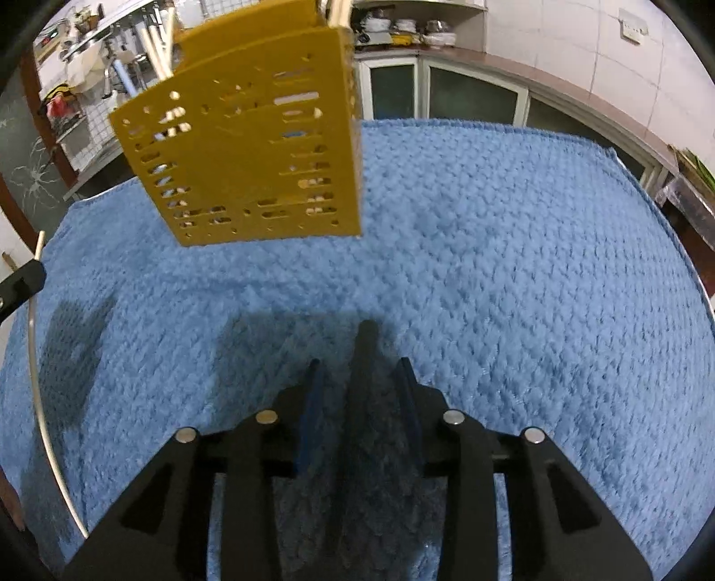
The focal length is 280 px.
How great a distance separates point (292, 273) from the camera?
0.165 meters

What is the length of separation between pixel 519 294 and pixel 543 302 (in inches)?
0.68

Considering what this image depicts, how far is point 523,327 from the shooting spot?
13.2cm

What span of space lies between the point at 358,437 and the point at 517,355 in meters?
0.090

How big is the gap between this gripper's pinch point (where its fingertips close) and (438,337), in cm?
4.2

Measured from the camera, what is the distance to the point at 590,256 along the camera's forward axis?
0.509 ft

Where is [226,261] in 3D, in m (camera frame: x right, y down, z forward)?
(-0.092, -0.022, 0.176)

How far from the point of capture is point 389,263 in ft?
0.535

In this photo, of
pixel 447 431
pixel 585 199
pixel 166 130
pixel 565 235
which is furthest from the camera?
pixel 585 199

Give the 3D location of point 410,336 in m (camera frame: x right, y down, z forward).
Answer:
(0.026, 0.021, 0.136)

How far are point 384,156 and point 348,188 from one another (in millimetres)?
117

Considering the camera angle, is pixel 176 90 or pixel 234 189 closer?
pixel 176 90

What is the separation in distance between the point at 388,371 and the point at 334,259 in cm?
7.7

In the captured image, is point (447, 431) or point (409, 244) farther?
point (409, 244)

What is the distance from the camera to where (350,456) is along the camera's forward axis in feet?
0.346

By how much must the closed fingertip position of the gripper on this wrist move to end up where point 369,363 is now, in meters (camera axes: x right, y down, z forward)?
(0.004, -0.003, 0.000)

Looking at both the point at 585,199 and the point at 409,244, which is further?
the point at 585,199

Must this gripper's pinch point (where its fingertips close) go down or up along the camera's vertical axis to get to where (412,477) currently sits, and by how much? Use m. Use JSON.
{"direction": "down", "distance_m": 0.043}

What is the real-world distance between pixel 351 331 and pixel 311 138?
0.102 meters

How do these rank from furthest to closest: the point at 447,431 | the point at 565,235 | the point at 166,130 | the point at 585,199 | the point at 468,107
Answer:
the point at 468,107 > the point at 585,199 > the point at 565,235 > the point at 166,130 > the point at 447,431

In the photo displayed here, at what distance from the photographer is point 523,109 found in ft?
2.138

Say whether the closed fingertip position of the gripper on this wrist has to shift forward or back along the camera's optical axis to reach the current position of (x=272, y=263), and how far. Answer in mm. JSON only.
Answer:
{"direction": "forward", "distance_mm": 41}

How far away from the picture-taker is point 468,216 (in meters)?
0.183

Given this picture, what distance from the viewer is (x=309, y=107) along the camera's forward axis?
0.356ft

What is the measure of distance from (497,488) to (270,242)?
199 mm

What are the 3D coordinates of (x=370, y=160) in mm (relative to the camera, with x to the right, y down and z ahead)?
(11, -123, 233)

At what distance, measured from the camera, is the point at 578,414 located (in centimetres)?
10.0
